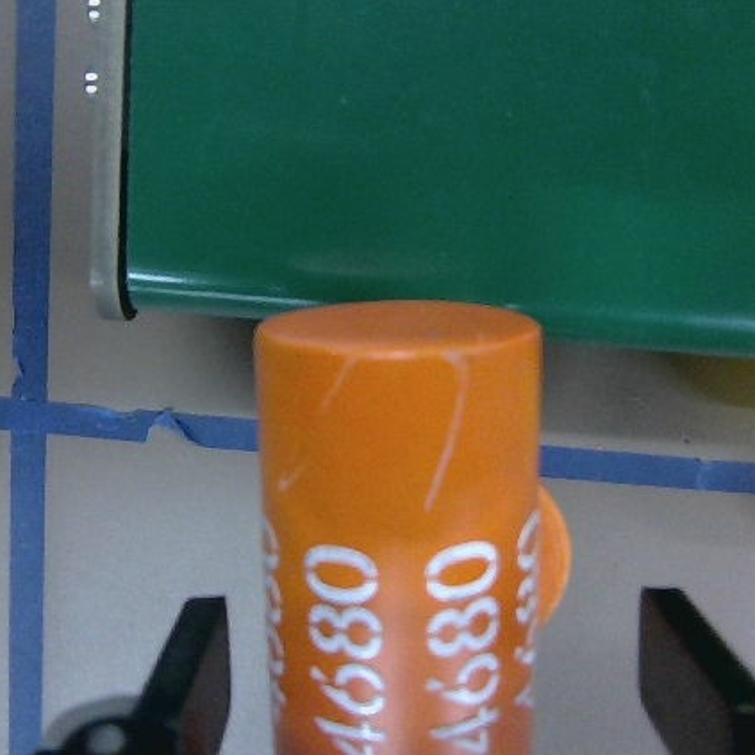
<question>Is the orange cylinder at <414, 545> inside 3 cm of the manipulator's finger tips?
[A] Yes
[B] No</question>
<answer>B</answer>
